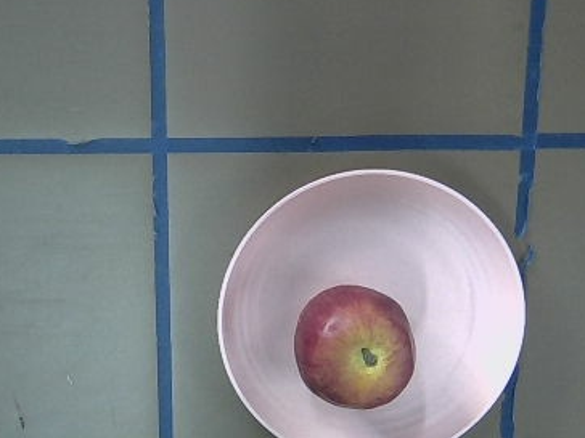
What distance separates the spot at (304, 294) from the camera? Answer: Approx. 49.8cm.
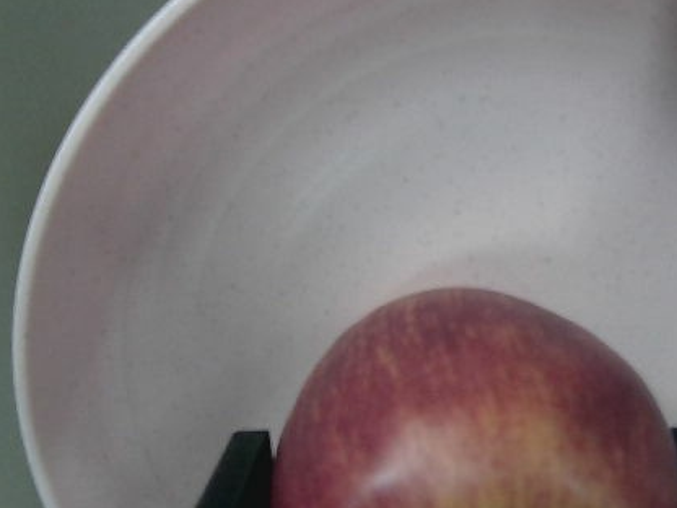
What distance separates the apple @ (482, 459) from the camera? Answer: Approx. 10.3cm.
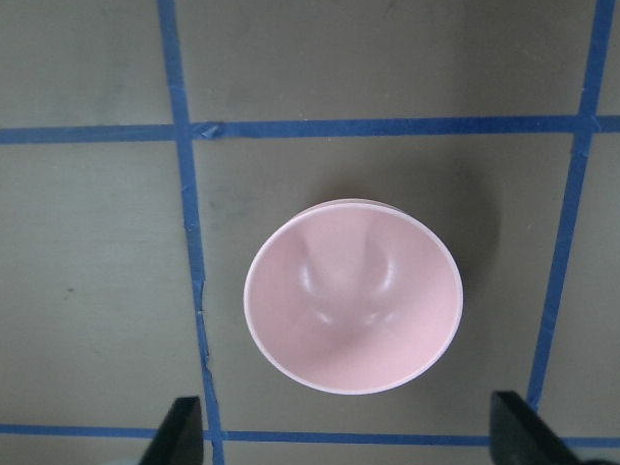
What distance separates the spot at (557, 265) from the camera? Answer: Approx. 28.8cm.
